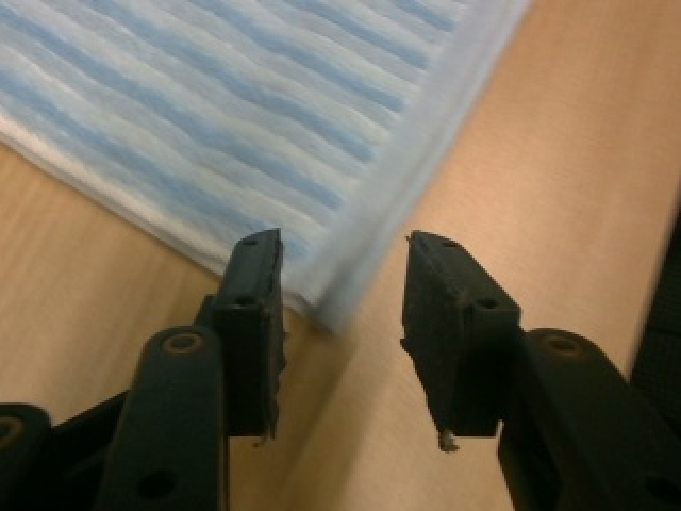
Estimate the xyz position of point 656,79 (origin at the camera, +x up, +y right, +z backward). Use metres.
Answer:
(0.062, 0.111, -0.172)

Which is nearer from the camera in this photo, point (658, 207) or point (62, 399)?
point (62, 399)

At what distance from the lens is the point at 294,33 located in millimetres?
155

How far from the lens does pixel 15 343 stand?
0.124 metres

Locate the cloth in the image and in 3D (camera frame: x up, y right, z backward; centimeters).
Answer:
(203,116), at (4.5, -4.4, -14.4)

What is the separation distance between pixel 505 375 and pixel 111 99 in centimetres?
13.7

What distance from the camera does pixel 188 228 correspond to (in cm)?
13.7

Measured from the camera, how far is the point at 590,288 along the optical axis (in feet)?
0.502

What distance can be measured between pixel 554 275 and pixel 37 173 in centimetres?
16.4

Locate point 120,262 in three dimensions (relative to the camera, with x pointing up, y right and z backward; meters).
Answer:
(-0.002, -0.066, -0.132)

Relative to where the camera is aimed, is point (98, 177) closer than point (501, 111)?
Yes

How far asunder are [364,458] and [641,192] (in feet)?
0.414

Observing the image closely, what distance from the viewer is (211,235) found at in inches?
5.40

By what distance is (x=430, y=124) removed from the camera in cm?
15.6

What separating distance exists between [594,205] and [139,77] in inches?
6.09

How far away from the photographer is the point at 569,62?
0.169 meters

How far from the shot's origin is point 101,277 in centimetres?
13.1
